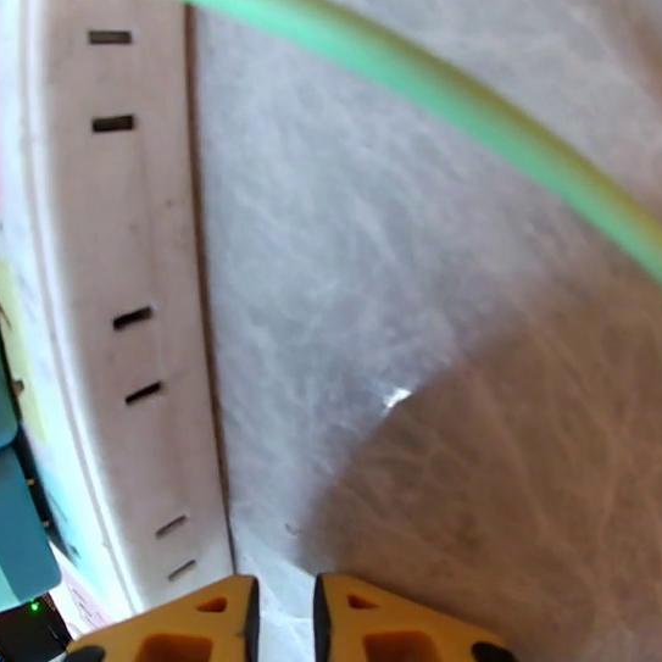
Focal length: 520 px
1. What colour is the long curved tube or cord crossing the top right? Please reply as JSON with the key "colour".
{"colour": "green"}
2. From the wrist camera view, is the white power strip at (134, 226) on the gripper's left side? Return a boolean.
true
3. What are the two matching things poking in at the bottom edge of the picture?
The gripper's fingers
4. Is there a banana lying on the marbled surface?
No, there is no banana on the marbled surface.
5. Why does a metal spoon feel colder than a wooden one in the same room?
Metal conducts heat away from your hand faster than wood does, so it feels colder.
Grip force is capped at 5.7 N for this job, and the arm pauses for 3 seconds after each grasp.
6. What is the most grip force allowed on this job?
The grip force is capped at 5.7 N.
